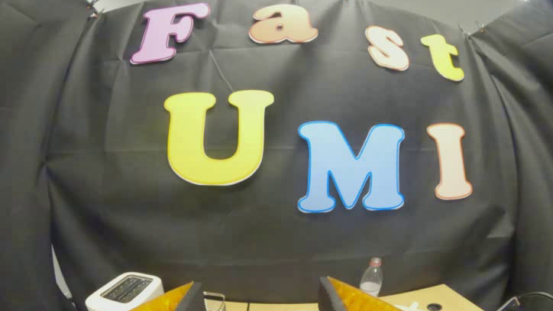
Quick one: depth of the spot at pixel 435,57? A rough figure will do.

roughly 88 cm

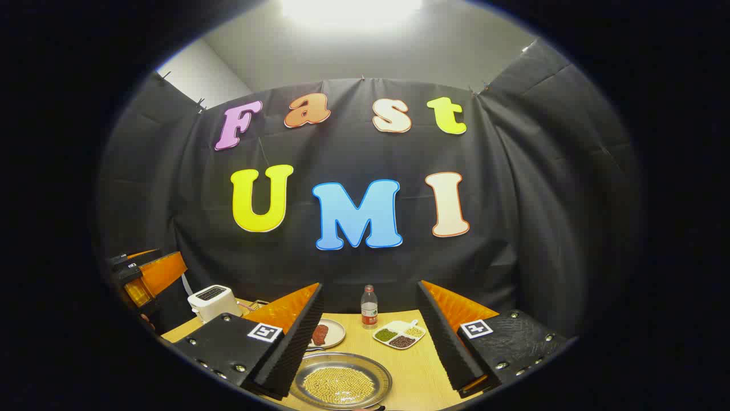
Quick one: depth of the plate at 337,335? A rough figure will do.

roughly 51 cm

